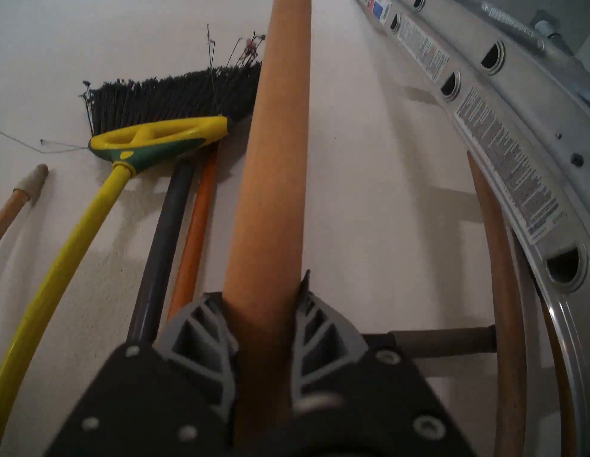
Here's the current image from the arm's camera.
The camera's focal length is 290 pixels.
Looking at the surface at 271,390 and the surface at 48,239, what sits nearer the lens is the surface at 271,390.
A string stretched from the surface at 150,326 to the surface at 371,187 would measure 42.3 centimetres.
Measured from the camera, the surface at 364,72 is 72.6 centimetres away.
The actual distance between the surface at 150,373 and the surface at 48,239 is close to 43.7 centimetres.
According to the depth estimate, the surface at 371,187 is 53.7 centimetres from the camera.
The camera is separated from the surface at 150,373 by 6.5 centimetres.
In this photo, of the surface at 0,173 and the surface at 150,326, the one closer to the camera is the surface at 150,326.
